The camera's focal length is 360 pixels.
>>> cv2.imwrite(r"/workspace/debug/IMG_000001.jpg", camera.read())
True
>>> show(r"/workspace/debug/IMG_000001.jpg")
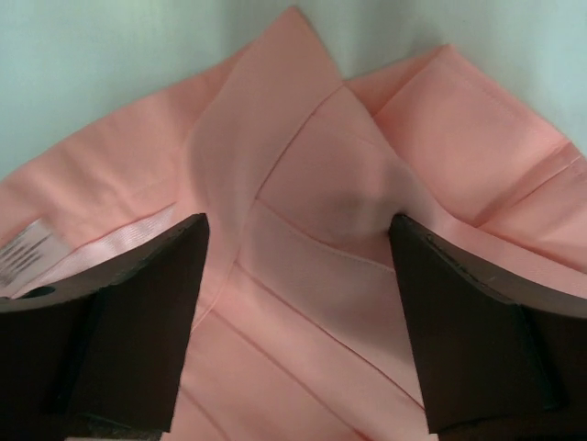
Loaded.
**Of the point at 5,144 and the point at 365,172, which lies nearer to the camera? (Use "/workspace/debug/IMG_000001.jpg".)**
the point at 365,172

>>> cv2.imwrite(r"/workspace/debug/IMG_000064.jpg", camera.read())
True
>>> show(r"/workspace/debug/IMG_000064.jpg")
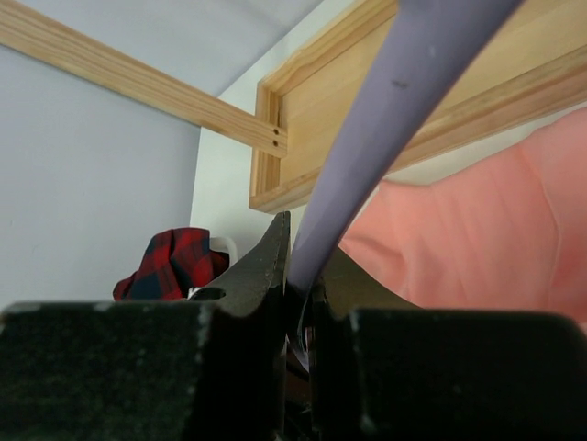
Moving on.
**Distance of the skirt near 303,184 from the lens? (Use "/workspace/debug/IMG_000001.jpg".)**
around 15.4 centimetres

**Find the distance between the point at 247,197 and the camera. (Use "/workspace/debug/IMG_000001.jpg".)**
around 16.2 centimetres

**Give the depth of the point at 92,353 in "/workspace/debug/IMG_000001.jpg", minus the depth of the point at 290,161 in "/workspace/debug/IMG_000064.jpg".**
-51.5 centimetres

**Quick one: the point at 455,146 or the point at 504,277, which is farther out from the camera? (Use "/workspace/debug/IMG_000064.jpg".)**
the point at 455,146

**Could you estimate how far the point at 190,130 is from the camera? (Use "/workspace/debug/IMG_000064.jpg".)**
around 99.2 centimetres

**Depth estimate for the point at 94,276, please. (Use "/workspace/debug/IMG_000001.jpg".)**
around 8.3 centimetres

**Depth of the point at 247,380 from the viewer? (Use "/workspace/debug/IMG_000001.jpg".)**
around 18.4 centimetres

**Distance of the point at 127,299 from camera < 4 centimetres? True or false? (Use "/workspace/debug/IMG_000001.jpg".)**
false

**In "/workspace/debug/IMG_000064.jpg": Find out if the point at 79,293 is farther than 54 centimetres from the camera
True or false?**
true

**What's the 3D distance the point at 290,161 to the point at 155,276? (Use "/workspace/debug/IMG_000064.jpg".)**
around 26.9 centimetres

